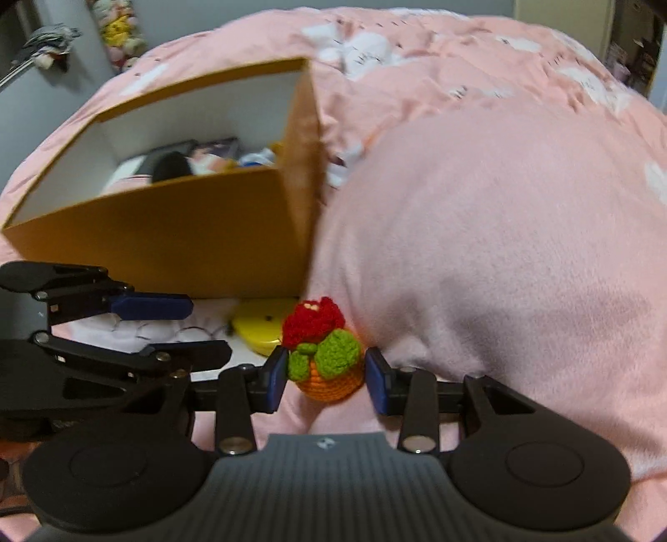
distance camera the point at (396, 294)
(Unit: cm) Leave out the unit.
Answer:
12.5
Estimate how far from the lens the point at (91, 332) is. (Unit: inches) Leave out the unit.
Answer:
9.0
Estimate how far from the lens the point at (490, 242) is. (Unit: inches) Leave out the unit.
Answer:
4.0
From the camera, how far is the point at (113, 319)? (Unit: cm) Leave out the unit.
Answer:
24.0
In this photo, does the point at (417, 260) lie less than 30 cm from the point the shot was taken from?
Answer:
Yes.
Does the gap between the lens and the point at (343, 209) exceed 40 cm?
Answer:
No.
